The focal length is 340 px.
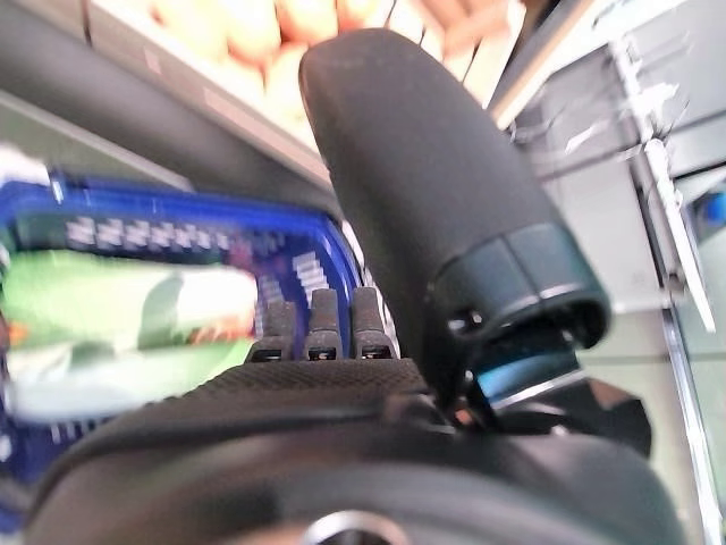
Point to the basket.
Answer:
(170,234)

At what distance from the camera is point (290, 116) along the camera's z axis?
36.2 cm
